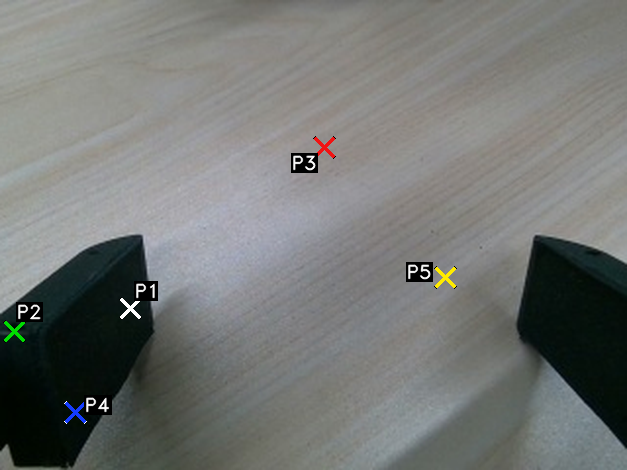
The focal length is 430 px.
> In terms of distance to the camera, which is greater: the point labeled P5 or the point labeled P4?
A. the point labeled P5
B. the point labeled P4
A
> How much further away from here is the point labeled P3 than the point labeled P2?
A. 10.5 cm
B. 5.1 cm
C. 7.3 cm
A
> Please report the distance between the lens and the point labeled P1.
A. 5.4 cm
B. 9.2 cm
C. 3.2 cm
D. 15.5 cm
B
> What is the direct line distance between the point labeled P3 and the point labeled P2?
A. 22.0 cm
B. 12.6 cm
B
